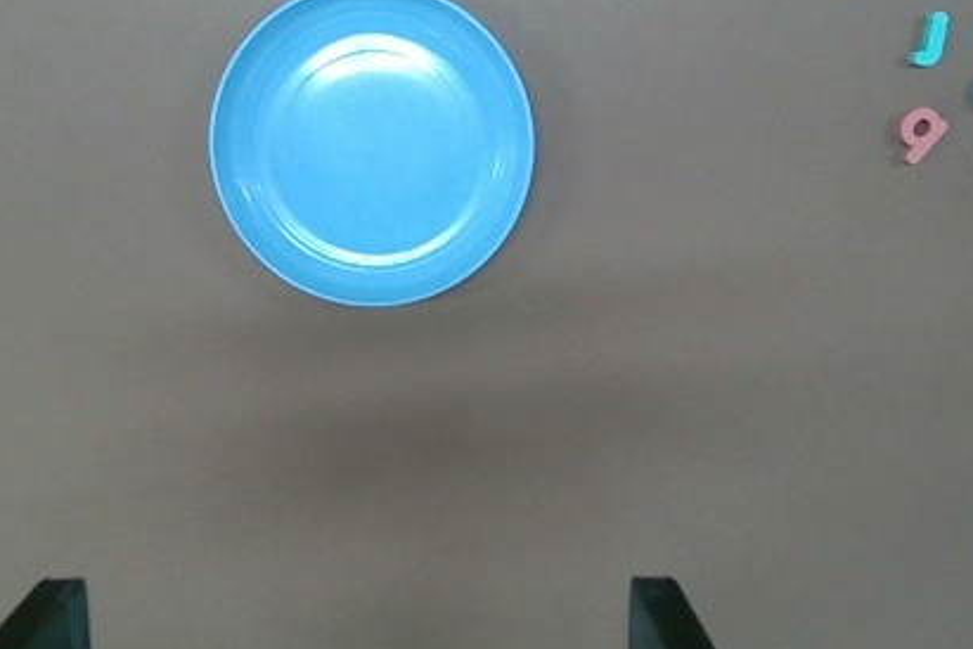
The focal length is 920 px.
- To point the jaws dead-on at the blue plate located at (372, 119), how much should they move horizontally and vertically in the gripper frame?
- Left: 1.9 centimetres / up: 10.7 centimetres.
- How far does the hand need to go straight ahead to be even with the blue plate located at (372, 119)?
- 41.8 centimetres.
